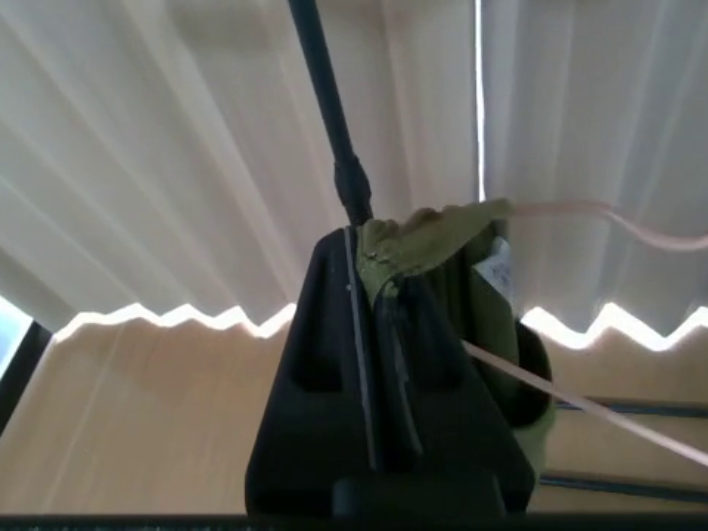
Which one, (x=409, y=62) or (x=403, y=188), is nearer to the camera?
(x=409, y=62)

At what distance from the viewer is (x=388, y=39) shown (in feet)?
2.137

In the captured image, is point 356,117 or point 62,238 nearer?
point 356,117

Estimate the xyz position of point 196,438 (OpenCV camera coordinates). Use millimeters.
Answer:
(-419, 461, 1255)

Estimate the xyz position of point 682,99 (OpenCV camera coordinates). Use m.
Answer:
(0.427, -0.217, 0.653)

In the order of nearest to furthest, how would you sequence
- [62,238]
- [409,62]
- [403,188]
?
[409,62] → [403,188] → [62,238]

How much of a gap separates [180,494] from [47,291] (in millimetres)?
747

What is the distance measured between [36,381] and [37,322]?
207 millimetres

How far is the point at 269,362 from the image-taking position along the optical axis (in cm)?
133.0

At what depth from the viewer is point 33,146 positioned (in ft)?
2.869

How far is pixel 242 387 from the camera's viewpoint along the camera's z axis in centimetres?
130.0

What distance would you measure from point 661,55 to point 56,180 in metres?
1.048

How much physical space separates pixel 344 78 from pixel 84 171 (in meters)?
0.577

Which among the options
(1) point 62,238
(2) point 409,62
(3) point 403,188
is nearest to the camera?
(2) point 409,62

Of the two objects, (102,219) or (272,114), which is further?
(102,219)

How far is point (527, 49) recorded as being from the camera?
2.005 ft

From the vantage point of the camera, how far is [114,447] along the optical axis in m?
1.298

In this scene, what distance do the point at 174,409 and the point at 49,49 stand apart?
96.2 cm

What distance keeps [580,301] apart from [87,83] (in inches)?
40.39

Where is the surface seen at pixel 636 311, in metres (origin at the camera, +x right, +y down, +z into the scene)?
(0.600, 0.099, 1.062)

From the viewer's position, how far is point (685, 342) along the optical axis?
1.099 metres

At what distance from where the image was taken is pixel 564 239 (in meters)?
0.906

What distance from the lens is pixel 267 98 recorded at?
719mm
